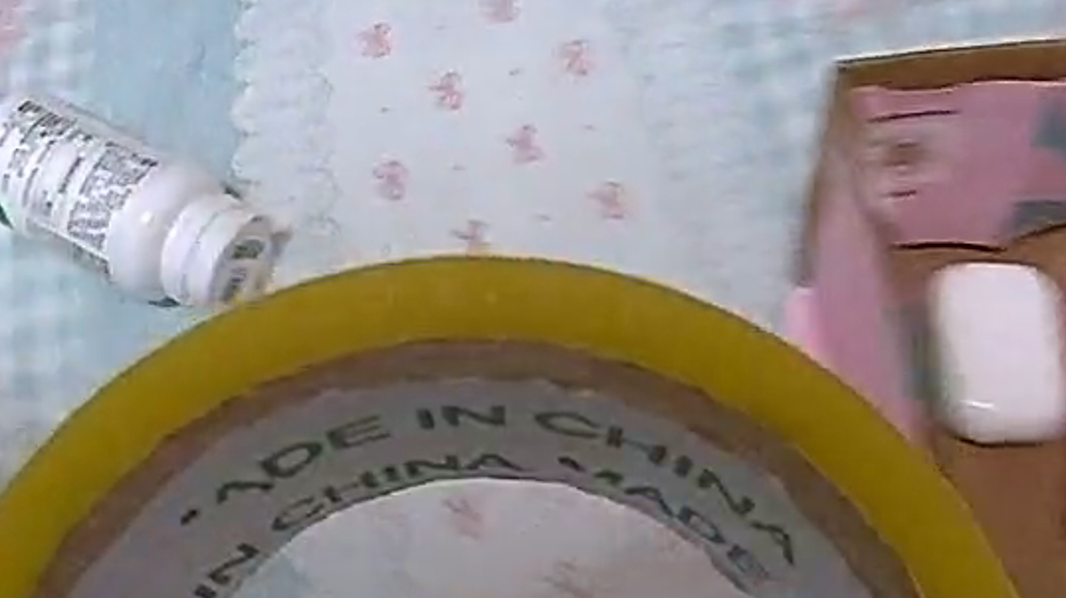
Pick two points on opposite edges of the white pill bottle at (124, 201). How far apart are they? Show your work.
Real span ≈ 4.3 cm
Opposite edges: (96, 266), (150, 145)
Span in pixels = √((150 - 96)² + (266 - 145)²) = 133 px
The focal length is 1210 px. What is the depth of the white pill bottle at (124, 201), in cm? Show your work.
Distance = focal length × real span / span in pixels = 1210 × 4.3 / 133 = 39.1 cm
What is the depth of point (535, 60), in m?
0.420
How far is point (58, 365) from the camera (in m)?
0.393
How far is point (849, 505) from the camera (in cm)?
9.3
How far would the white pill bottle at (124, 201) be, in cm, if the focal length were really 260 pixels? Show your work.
Distance = focal length × real span / span in pixels = 260 × 4.3 / 133 = 8.4 cm
